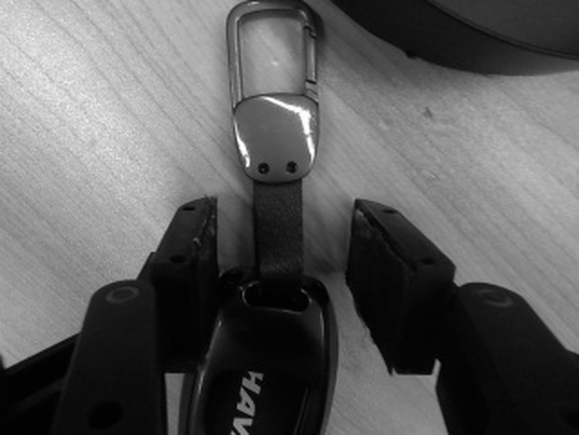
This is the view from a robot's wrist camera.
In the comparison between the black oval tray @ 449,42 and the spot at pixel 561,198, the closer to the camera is the black oval tray @ 449,42.
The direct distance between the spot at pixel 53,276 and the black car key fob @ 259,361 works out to 6 cm.
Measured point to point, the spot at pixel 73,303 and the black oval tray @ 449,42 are 12 cm apart.
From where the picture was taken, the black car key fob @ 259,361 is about 10 cm away.
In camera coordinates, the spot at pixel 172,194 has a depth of 10 cm.
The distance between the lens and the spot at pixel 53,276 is 11 cm.
